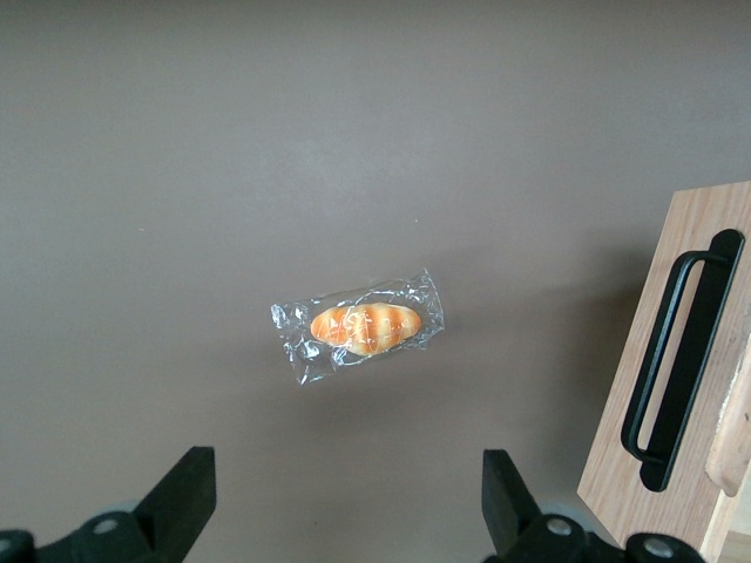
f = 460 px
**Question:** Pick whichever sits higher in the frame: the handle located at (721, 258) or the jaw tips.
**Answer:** the handle located at (721, 258)

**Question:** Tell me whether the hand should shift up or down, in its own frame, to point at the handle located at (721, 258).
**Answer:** up

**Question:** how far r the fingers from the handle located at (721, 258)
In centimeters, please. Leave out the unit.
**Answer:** 31.5

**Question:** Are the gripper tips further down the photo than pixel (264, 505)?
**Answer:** no

